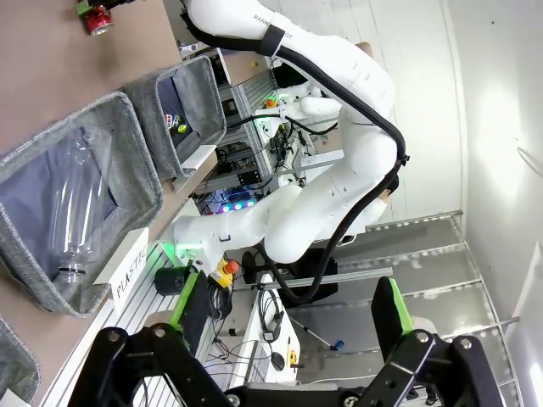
From this vantage point, how far off is the wall at 501,127? Reply in plain English.
The camera is 1.917 m from the wall at 501,127.
The spot at pixel 178,104 and the spot at pixel 94,155: which is further from the camera? Reply in plain English.
That's the spot at pixel 178,104.
Is the spot at pixel 209,230 farther from the camera than the spot at pixel 70,241? (yes/no)
Yes
I'd like to know which is nearer the camera: the spot at pixel 226,175 or the spot at pixel 401,229. Reply in plain English.
It's the spot at pixel 226,175.
Can you tell how far the spot at pixel 175,217 is from the camera? Reply in plain English.
Around 0.912 m.
How far would I have to move to get from the wall at 501,127 to the spot at pixel 94,155 in a straight line? Reply in plain English.
The distance is about 2.654 m.
Distance of the spot at pixel 175,217 relative to the spot at pixel 70,241? Reply in plain English.
About 0.508 m apart.
